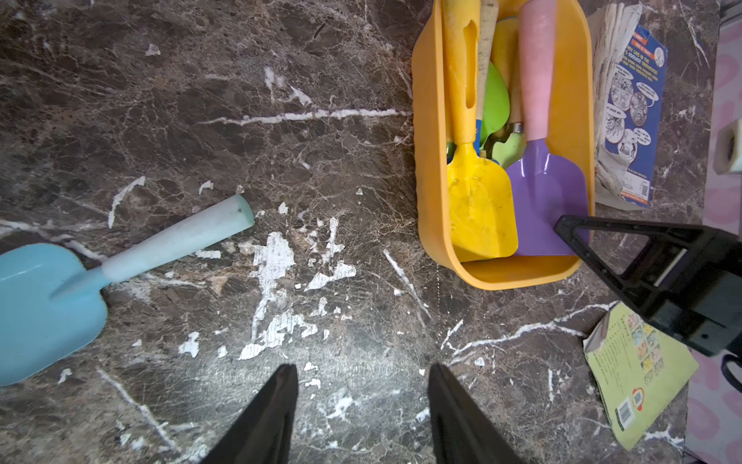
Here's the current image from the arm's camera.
- Suppose the fingertips of the gripper sit at the origin. Along the camera axes, x right, y down, z forward, where is the pale handle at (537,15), in inches?
= (5.7, -8.6, 4.7)
